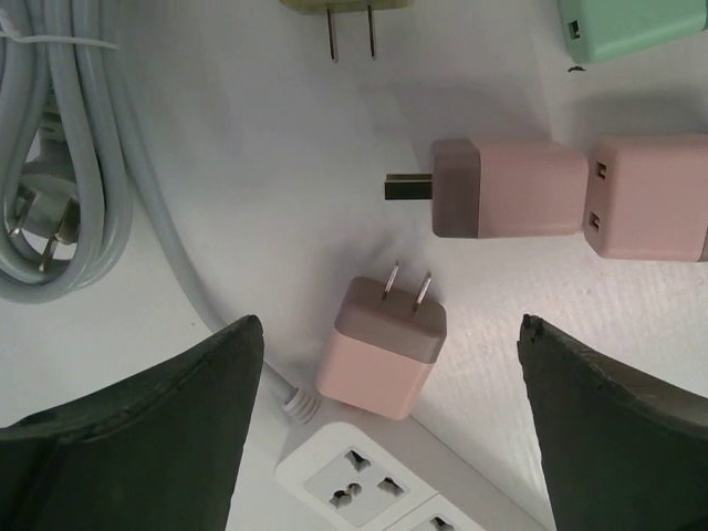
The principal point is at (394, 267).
Relative to the point where the closed fingertips meet, find the position of the white power strip along the camera axes x right, y up, z backward. Give the answer in meters.
(-0.010, -0.065, -0.048)
What translation, in meters, carries the fingertip point onto the pink adapter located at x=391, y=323? Express it along the camera axes: x right, y up, z backward.
(0.000, -0.003, -0.027)
